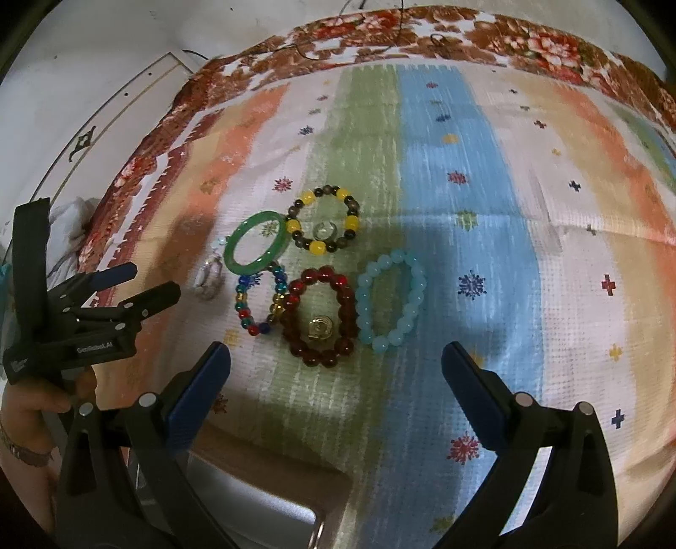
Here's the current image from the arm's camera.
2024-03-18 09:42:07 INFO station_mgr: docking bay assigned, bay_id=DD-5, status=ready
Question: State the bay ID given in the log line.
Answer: The bay ID is DD-5.

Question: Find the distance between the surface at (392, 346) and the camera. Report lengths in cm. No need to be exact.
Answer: 17 cm

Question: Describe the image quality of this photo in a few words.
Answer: Slightly soft, with wide-angle distortion

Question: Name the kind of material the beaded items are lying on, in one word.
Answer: Fabric

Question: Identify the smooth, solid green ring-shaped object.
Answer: A green bangle

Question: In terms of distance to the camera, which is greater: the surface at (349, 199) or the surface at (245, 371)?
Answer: The surface at (349, 199)

